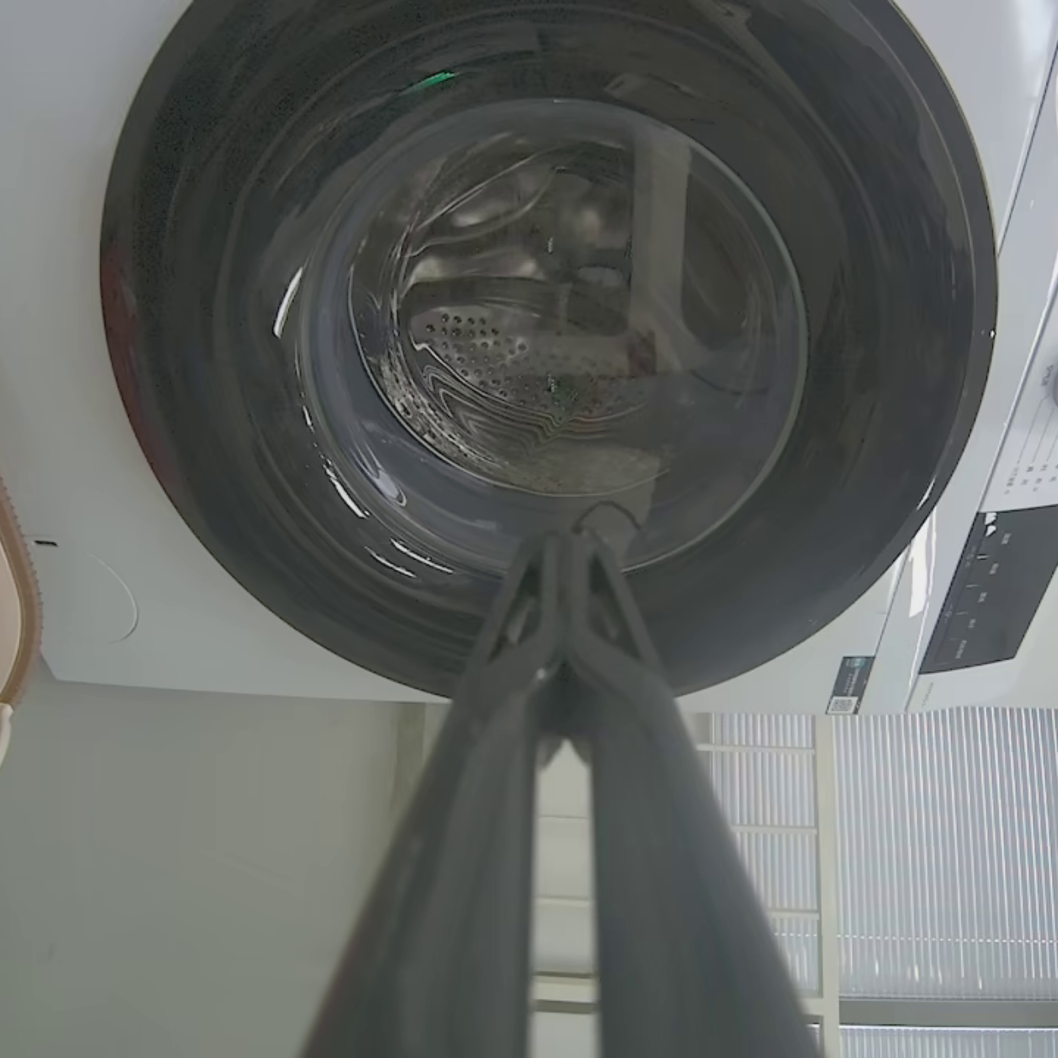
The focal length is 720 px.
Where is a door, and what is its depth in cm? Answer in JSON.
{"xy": [225, 443], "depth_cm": 44.1}
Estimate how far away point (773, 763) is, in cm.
203.6
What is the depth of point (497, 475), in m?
0.553
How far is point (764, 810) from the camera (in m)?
2.021
